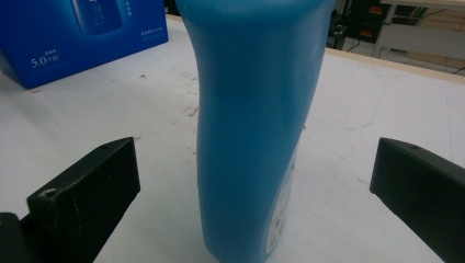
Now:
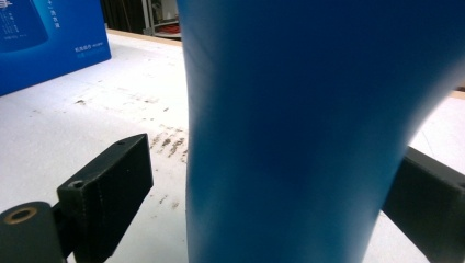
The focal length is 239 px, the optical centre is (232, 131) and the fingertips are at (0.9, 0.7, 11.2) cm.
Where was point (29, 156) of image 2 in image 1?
[107, 113]
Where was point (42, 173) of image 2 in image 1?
[115, 125]
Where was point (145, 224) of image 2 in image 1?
[180, 166]
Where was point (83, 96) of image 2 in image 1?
[146, 72]
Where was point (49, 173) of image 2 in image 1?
[120, 125]
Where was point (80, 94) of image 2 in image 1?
[143, 70]
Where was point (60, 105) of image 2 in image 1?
[129, 78]
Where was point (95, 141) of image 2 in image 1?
[152, 107]
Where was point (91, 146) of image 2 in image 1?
[149, 109]
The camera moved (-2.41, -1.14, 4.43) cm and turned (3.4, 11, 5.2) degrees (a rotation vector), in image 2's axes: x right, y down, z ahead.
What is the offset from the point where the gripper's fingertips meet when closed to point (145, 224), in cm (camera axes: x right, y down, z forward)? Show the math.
Match in image 1: (180, 166)
Lens distortion: small
Without the rotation = (180, 166) rotated by (-3.4, -11, -5.2) degrees = (133, 190)
Disparity in y = 190 - 224 = -34 px
Pixels from centre = 190 - 131 = 59 px
Depth = (focal length * move down - pixels from centre * move ahead) / disparity = (239 * (-1.14) - 59 * 4.43) / (-34) = (-272.46 - 261.37) / (-34) = -533.83 / (-34) = 15.7 cm
Right of the camera = (x - centre x) * depth / focal length = (145 - 232) * 15.7 / 239 = -5.7 cm
Down from the camera = (y - centre y) * depth / focal length = (224 - 131) * 15.7 / 239 = 6.1 cm
Offset = (right, down, depth) - fingertips = (-5.7, 6.1, 15.7) - (0.9, 0.7, 11.2) = (-6.6, 5.4, 4.5) cm
Is that point where the fingertips would close? no
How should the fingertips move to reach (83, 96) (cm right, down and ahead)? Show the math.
Match in image 1: (146, 72)
Lens distortion: small
Without the rotation = (146, 72) rotated by (-3.4, -11, -5.2) degrees = (86, 93)
Disparity in x = 86 - 83 = 3 px, too small to triangulate
Depth ≈ 28.7 cm
Right of the camera = (x - centre x) * depth / focal length = (83 - 232) * 28.7 / 239 = -17.9 cm
Down from the camera = (y - centre y) * depth / focal length = (96 - 131) * 28.7 / 239 = -4.2 cm
Offset = (right, down, depth) - fingertips = (-17.9, -4.2, 28.7) - (0.9, 0.7, 11.2) = (-18.8, -4.9, 17.5) cm
Is that point where the fingertips would close? no
